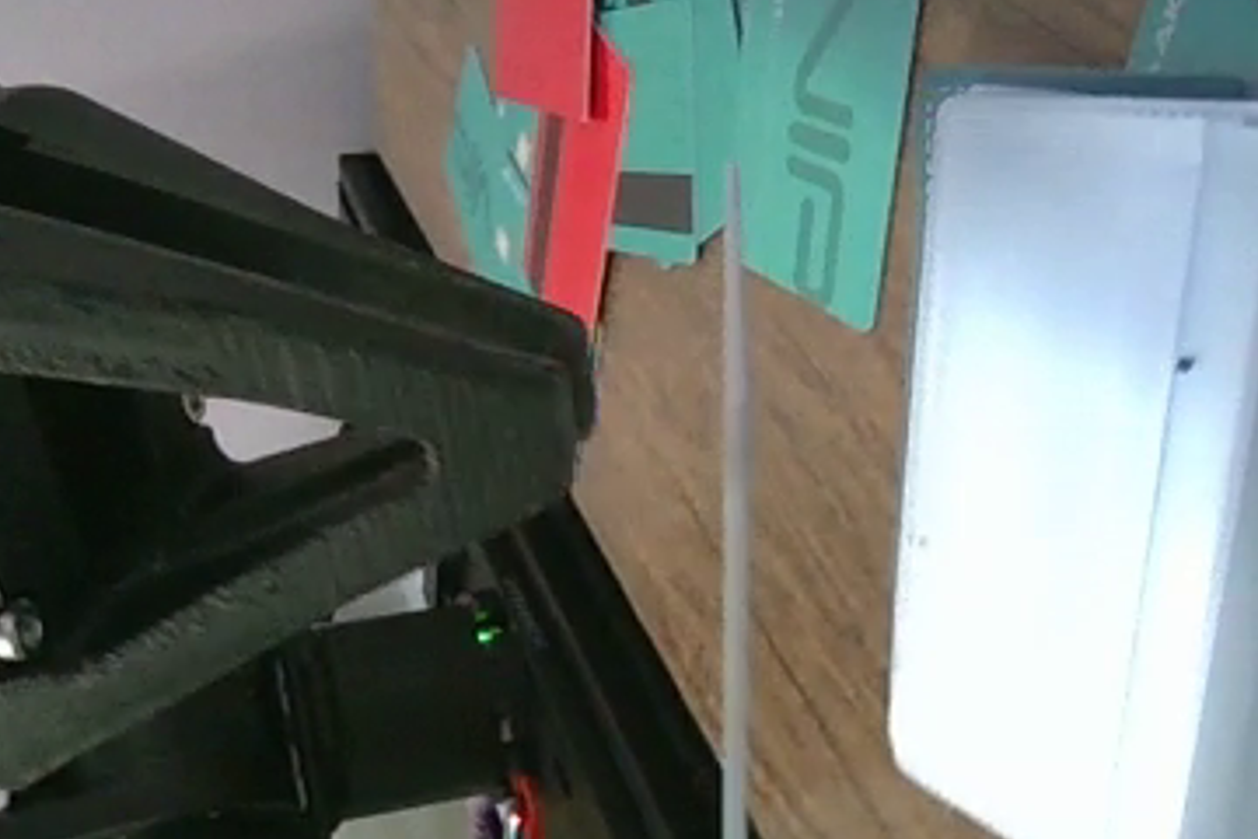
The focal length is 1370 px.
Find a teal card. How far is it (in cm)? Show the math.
Pixel: (655, 211)
Edges: (647, 5), (657, 260)
Apparent span = √((657 − 647)² + (260 − 5)²) = 255 px
Physical span ≈ 5.4 cm
Depth = focal length × physical span / apparent span = 1370 × 5.4 / 255 = 29.0 cm
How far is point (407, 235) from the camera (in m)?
0.553
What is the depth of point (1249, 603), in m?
0.147
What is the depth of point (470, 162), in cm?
43.7
